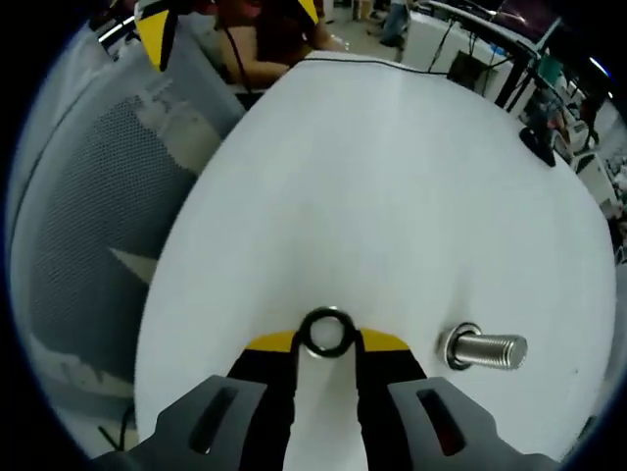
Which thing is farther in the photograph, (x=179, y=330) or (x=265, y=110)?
(x=265, y=110)

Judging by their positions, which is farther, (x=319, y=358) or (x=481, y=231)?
(x=481, y=231)

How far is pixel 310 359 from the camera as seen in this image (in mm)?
120

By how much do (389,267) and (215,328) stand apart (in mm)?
133

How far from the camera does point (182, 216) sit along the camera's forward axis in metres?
0.161

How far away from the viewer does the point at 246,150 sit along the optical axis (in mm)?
183

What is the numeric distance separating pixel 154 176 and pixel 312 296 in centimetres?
27.0

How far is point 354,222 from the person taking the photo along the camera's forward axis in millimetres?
153

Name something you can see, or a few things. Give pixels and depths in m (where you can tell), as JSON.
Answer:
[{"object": "metal washer", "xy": [325, 333], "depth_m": 0.126}, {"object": "steel bolt", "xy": [485, 349]}, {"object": "grey mesh chair", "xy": [89, 196]}]

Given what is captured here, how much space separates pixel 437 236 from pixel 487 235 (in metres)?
0.060

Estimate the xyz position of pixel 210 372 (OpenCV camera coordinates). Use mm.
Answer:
(-81, 97, 115)

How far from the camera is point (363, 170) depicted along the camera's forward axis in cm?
16.9

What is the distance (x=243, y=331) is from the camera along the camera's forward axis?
12.7 centimetres

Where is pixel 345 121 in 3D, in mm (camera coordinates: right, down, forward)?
(26, -126, 194)

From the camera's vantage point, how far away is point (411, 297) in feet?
0.432

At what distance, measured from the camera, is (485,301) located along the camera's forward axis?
126 millimetres

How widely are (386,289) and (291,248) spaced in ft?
0.237

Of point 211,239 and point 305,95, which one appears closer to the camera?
point 211,239
